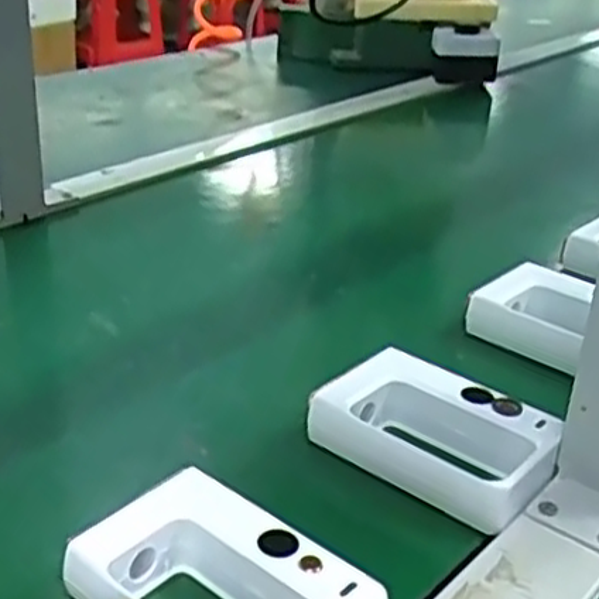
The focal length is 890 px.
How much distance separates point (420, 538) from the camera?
1.259 feet

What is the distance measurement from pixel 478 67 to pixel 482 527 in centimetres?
65.0

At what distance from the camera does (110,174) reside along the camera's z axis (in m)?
0.652

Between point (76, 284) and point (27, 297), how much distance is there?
0.046 metres

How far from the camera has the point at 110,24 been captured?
7.217ft

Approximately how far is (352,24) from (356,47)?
3.5cm

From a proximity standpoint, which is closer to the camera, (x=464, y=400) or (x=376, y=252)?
(x=464, y=400)

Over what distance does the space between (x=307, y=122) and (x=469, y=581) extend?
69.7 cm

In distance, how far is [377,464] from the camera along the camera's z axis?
1.264 ft

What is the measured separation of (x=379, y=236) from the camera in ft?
3.329

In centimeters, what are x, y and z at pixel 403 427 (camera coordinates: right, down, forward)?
(4.7, 5.9, 41.7)

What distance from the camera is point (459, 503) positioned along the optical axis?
0.365 metres

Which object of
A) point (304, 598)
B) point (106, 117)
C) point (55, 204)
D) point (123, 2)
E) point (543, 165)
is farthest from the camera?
point (123, 2)

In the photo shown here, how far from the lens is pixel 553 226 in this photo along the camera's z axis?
0.886 metres

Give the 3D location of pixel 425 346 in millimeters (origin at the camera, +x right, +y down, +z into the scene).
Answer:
(148, 55, 1065)

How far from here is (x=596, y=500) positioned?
1.228ft

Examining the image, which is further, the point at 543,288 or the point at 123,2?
the point at 123,2

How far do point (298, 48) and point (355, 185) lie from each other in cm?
16.1

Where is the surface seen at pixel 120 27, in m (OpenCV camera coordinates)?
(-0.452, -0.690, 2.222)

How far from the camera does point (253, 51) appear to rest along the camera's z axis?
39.40 inches

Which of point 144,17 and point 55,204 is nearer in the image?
point 55,204

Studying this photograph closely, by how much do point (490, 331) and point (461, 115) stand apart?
0.489m

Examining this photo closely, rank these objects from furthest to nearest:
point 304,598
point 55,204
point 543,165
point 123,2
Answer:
1. point 123,2
2. point 543,165
3. point 55,204
4. point 304,598
